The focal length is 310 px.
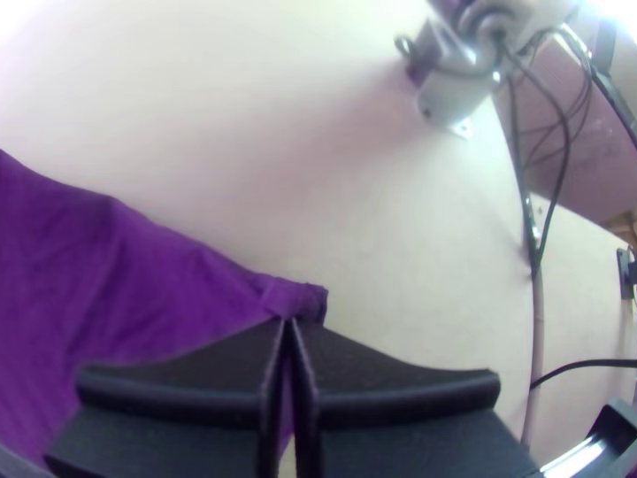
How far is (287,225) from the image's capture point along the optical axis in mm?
175

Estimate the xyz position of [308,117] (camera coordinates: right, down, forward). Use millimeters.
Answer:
(-6, -85, 203)

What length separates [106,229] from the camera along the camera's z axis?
146mm

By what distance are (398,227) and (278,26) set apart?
21.2cm

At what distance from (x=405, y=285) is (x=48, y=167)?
0.845 feet

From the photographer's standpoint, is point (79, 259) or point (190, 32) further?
point (190, 32)

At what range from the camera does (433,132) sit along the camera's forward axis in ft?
0.747

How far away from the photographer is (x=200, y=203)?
0.549 feet

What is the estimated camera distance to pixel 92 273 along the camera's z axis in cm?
13.7

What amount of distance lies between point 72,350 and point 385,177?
226 millimetres

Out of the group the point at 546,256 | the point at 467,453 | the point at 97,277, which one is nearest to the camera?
the point at 467,453

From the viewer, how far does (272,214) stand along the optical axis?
17.5cm

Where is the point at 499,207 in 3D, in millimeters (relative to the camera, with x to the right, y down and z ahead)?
(152, -26, 223)

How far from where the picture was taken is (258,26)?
8.96 inches

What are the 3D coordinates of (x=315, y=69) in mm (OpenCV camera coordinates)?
(0, -137, 221)

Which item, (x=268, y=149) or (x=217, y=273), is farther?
(x=268, y=149)

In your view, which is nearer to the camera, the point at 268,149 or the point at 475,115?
the point at 268,149

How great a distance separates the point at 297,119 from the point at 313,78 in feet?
0.156

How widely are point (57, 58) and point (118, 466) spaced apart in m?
0.342

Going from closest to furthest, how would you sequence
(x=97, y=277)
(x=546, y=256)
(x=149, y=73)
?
(x=97, y=277), (x=149, y=73), (x=546, y=256)

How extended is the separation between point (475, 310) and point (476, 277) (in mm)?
23

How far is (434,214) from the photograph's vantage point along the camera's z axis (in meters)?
0.202

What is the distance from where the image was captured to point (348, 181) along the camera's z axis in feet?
0.635
